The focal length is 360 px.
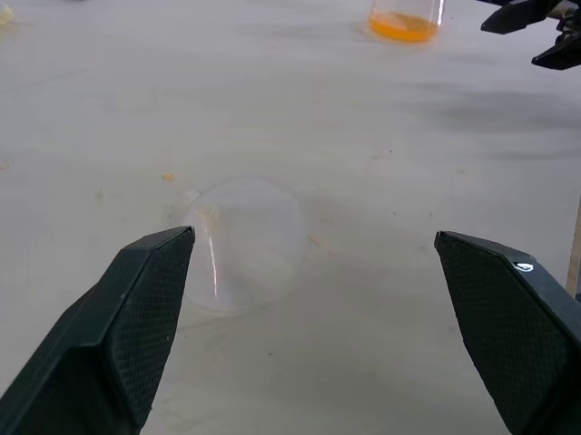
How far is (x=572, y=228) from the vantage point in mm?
210

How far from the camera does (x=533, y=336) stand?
6.3cm

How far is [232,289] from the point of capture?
0.158 metres

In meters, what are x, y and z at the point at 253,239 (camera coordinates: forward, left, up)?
(0.179, 0.018, -0.011)

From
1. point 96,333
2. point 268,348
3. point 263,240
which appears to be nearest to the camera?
point 96,333

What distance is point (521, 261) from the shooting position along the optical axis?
0.243 ft

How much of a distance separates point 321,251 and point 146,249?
0.110m

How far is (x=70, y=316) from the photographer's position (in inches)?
2.43

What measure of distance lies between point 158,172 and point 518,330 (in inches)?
7.62

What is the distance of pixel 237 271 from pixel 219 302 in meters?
0.019

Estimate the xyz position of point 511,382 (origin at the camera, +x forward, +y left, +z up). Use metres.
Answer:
(0.067, -0.043, -0.032)

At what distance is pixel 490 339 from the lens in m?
0.075

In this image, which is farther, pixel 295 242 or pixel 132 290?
pixel 295 242

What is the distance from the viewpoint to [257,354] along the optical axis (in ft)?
0.417

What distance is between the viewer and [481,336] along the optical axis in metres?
0.079

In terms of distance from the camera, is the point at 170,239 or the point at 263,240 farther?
the point at 263,240

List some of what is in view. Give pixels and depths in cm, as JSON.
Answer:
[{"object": "funnel", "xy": [243, 243], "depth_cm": 17.7}]

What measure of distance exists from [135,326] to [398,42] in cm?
47.1
